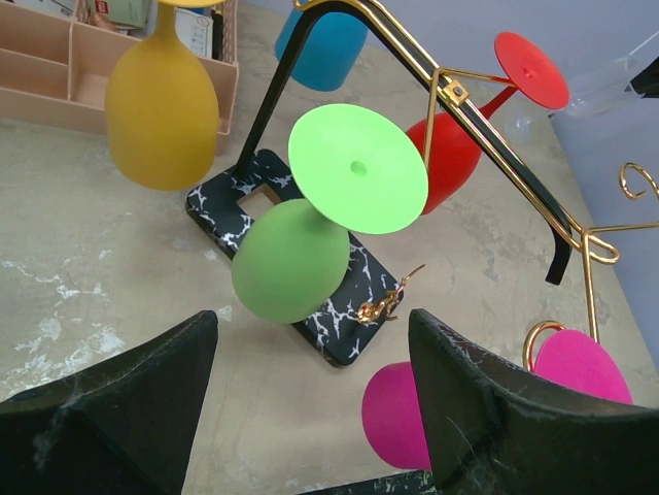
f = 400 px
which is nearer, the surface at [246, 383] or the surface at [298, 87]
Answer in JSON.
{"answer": "surface at [246, 383]"}
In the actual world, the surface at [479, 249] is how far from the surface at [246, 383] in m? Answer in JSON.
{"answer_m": 0.423}
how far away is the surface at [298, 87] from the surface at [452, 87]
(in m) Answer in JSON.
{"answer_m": 0.405}
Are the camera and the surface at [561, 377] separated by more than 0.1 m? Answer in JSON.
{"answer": true}
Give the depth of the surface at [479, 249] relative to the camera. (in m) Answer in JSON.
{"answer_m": 0.644}
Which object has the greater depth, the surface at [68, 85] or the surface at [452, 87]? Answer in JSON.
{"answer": "surface at [68, 85]"}
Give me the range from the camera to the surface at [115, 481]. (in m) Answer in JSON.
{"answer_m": 0.078}
